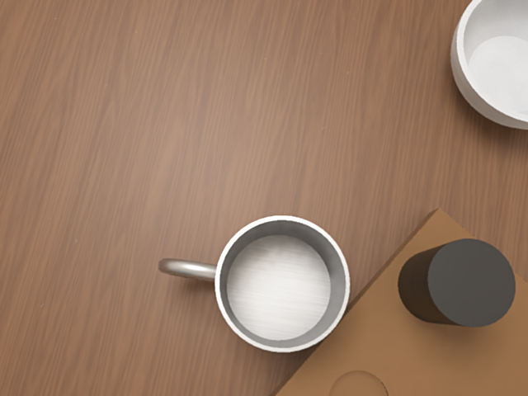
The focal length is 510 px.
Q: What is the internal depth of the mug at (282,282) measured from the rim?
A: Approx. 3 inches.
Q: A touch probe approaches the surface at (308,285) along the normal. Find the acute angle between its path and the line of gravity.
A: Approx. 0 deg.
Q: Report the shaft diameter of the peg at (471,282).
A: Approx. 2 inches.
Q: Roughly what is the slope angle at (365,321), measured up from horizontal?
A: Approx. 0 deg.
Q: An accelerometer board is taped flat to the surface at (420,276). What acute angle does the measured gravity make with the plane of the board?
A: Approx. 0 deg.
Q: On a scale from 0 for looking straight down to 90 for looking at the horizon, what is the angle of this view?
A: Approx. 12 deg.
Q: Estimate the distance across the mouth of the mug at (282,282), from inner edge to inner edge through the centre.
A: Approx. 3 inches.
